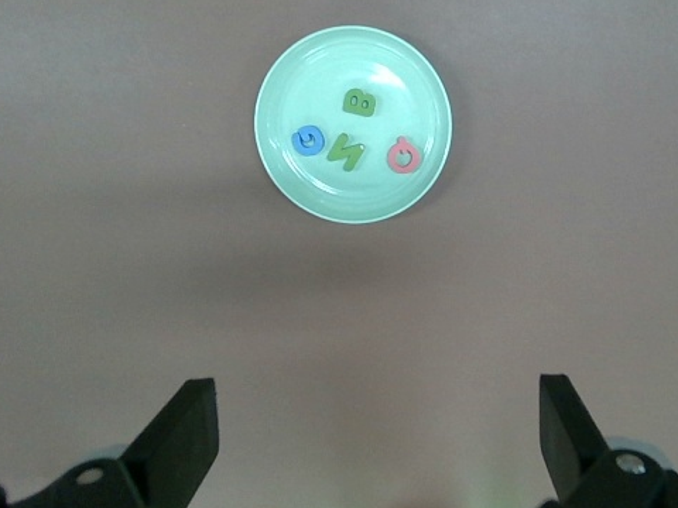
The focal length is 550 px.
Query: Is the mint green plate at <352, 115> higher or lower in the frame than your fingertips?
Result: higher
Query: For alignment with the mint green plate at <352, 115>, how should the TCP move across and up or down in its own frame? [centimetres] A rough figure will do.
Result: left 5 / up 9
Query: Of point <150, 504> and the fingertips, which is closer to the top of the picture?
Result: the fingertips
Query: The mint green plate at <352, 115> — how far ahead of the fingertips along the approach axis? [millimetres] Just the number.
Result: 418
